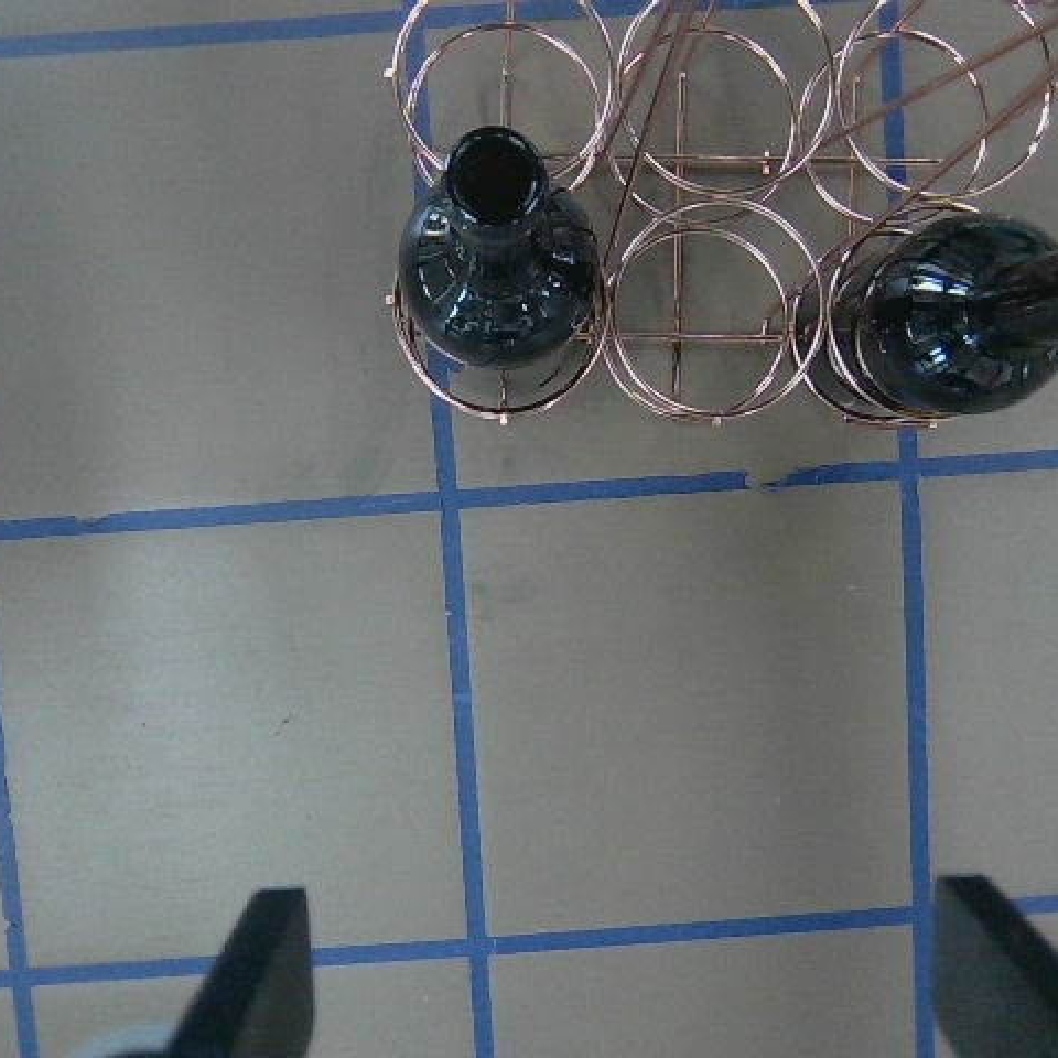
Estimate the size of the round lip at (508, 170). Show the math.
Physical span: about 2.6 cm
Edge pixels: (447, 191), (542, 159)
Span in the image = sqrt((542 - 447)^2 + (191 - 159)^2) = 100 px
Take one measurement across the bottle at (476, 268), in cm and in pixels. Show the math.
Physical span: about 6.8 cm
Edge pixels: (413, 317), (569, 198)
Span in the image = sqrt((569 - 413)^2 + (317 - 198)^2) = 196 px
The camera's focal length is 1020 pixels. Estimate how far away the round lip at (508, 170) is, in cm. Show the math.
Distance = focal length * physical span / span in the image = 1020 * 2.6 / 100 = 26.5 cm
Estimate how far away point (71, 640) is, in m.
0.528
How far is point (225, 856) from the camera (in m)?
0.539
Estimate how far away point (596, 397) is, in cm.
52.2
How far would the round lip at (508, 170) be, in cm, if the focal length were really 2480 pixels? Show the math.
Distance = focal length * physical span / span in the image = 2480 * 2.6 / 100 = 64.5 cm
